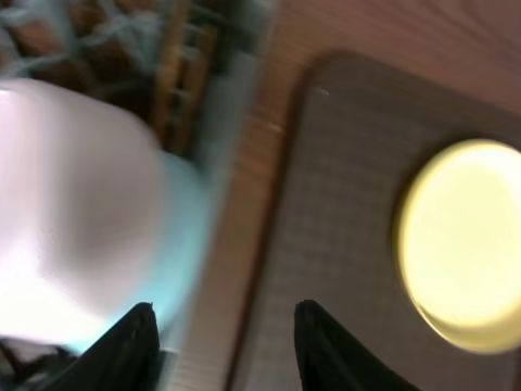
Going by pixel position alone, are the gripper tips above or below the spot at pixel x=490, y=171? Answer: below
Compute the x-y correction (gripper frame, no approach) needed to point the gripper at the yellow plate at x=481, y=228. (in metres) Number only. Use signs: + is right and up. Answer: [+0.253, -0.104]
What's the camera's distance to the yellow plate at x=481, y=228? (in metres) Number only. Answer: 0.337
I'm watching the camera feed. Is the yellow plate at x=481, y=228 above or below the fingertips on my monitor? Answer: above
